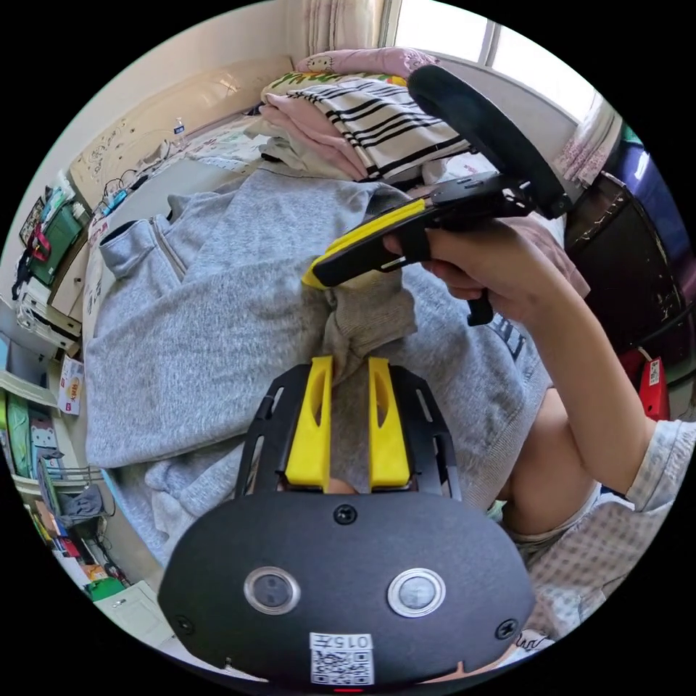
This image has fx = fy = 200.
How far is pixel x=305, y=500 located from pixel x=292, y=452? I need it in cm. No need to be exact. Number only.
2

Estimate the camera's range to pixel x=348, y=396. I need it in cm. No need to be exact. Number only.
18

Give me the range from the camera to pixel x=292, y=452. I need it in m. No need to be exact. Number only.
0.07

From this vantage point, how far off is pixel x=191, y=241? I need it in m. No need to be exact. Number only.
0.24

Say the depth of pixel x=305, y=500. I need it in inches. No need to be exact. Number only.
2

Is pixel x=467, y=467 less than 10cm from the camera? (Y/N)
N

